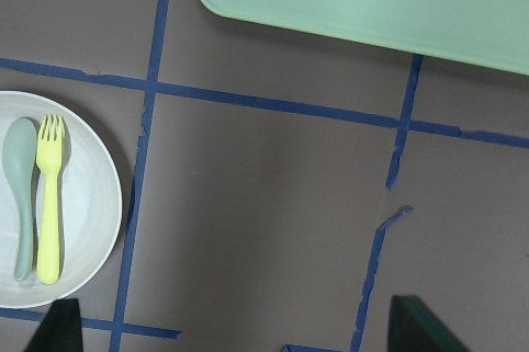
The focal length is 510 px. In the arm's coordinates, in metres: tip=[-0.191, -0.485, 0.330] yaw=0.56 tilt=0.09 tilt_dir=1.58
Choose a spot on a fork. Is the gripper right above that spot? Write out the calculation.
Fork: pixel (49, 142)
Going straight down, the gripper lands at: (201, 181)
Gap right in the picture: about -0.135 m
Gap up in the picture: about 0.041 m
Picture right, in the arm's axes = (cos(yaw), sin(yaw)) = (cos(0.56), sin(0.56)) = (0.847, 0.531)
Picture up, in the arm's axes = (-sin(yaw), cos(yaw)) = (-0.531, 0.847)
Move = gap right * picture right + gap up * picture up = -0.135 * (0.847, 0.531) + 0.041 * (-0.531, 0.847) = (-0.136, -0.037) m
Target = tip + move = (-0.191, -0.485) + (-0.136, -0.037) = (-0.327, -0.522) m
Length of the move = sqrt((-0.136)^2 + (-0.037)^2) = 0.141 m
Lined up (within 0.02 m)? 0.141 >= 0.02, so no
